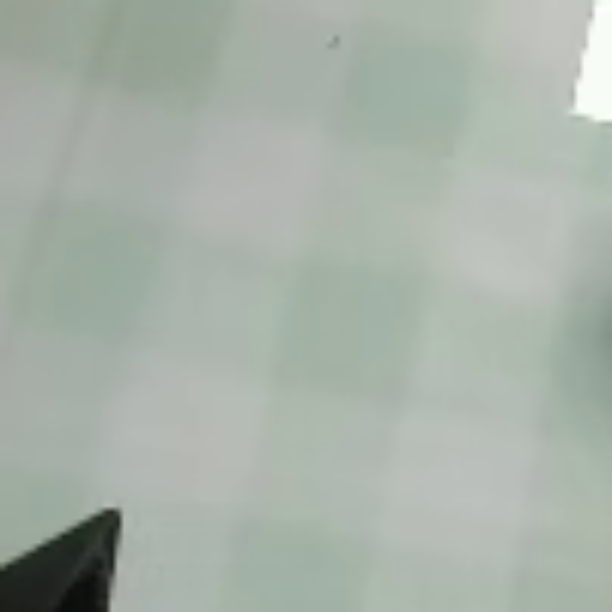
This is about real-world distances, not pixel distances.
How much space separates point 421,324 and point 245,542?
0.082m

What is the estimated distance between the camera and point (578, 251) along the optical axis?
0.420 m

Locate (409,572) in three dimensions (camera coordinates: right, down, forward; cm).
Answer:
(2.8, 7.3, 38.2)

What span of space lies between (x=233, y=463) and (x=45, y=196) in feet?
0.323

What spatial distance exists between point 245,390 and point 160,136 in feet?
0.278

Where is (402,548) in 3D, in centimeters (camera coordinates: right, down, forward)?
(2.7, 6.7, 38.4)

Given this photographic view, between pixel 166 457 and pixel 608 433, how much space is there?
5.00 inches

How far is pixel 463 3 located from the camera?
45.0 cm

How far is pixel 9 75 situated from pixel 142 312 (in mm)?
88

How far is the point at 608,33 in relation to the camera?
450 mm

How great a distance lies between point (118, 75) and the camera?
43.0 centimetres

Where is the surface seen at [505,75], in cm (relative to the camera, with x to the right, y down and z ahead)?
(6.4, -7.4, 44.1)

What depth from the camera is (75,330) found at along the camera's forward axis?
1.313ft

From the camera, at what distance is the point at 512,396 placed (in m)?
0.402

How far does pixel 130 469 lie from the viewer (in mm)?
387

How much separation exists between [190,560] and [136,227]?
0.328 ft

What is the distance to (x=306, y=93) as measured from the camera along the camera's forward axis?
433 mm

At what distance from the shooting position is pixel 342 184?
0.422 metres
